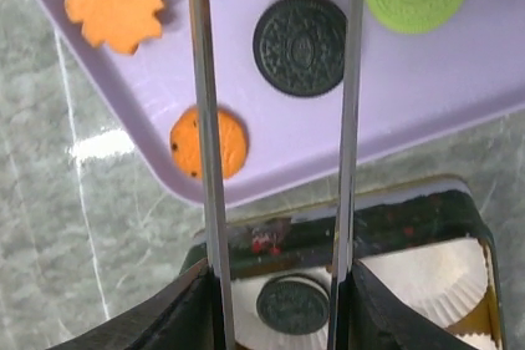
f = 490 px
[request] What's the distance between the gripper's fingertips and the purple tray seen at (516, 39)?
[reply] 15.9 centimetres
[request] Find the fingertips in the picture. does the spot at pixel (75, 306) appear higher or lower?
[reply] lower
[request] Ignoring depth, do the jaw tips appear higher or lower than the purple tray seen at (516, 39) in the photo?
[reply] lower
